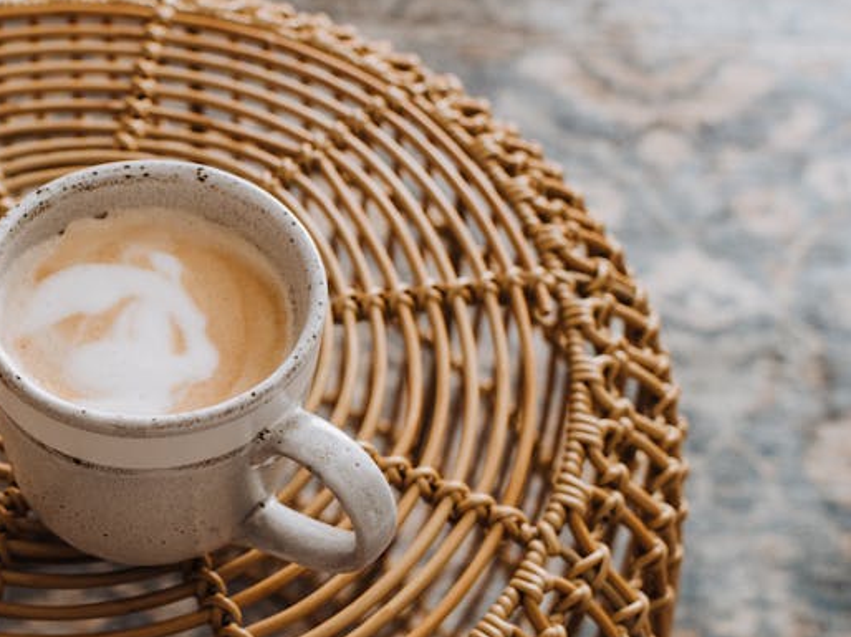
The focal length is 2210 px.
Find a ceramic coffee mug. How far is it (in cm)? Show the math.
Location: (181, 449)
Edge pixels: (28, 196), (326, 571)
Size in pixels = sqrt((326 - 28)^2 + (571 - 196)^2) = 479 px
Physical size ≈ 12.9 cm
Depth = focal length * physical size / size in pixels = 2210 * 12.9 / 479 = 59.5 cm
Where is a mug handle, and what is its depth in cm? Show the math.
Location: (340, 480)
Edge pixels: (288, 412), (348, 571)
Size in pixels = sqrt((348 - 288)^2 + (571 - 412)^2) = 170 px
Physical size ≈ 4.5 cm
Depth = focal length * physical size / size in pixels = 2210 * 4.5 / 170 = 58.5 cm
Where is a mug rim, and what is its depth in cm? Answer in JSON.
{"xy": [146, 422], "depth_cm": 56.6}
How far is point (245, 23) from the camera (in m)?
0.785
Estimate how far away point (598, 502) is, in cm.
64.5
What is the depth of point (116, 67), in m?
0.768
